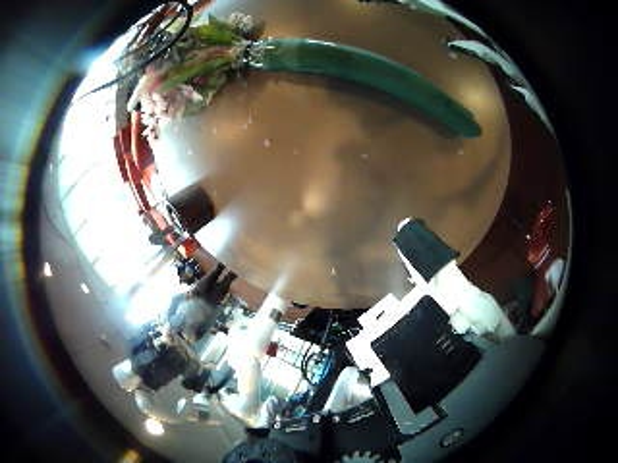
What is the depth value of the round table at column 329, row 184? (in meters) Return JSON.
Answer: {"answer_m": 0.194}
